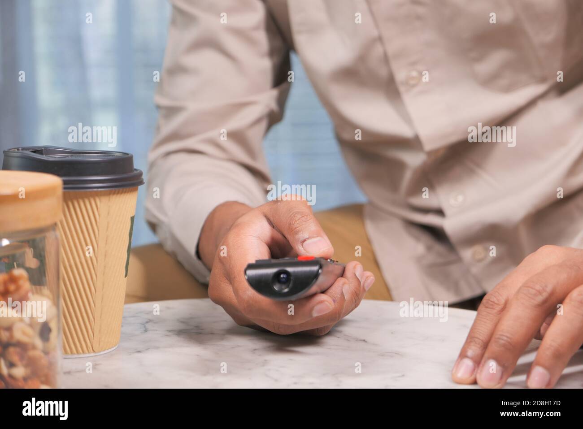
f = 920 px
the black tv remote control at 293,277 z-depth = 60.3 cm
